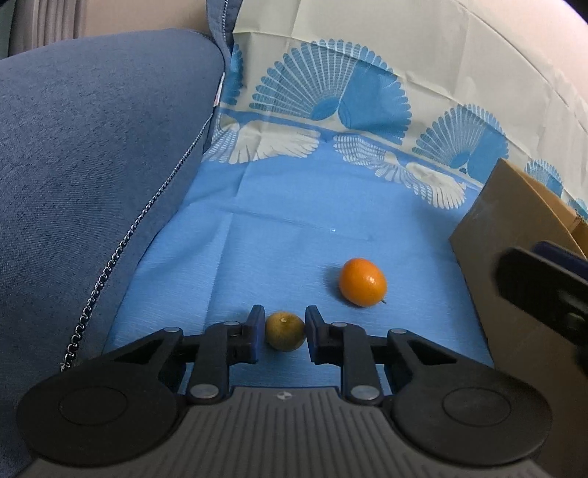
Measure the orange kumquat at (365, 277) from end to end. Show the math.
Physical span ≈ 3.6 cm
Edges: (352, 304), (373, 263)
Span in the image = √((373 − 352)² + (304 − 263)²) = 46 px
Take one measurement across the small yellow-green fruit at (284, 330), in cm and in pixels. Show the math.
Physical span ≈ 2.5 cm
Edges: (284, 311), (284, 352)
Span in the image = 352 − 311 = 41 px
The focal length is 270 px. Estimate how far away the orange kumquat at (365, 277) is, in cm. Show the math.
Distance from the camera = focal length × physical span ÷ span in the image = 270 × 3.6 ÷ 46 = 21.1 cm
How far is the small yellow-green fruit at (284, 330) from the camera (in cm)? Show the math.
Distance from the camera = focal length × physical span ÷ span in the image = 270 × 2.5 ÷ 41 = 16.5 cm
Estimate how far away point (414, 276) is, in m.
0.254
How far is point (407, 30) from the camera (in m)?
0.326
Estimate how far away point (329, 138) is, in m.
0.438
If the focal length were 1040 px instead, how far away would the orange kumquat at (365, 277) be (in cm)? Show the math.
Distance from the camera = focal length × physical span ÷ span in the image = 1040 × 3.6 ÷ 46 = 81.4 cm
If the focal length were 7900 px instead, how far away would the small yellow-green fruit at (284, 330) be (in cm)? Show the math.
Distance from the camera = focal length × physical span ÷ span in the image = 7900 × 2.5 ÷ 41 = 481.7 cm
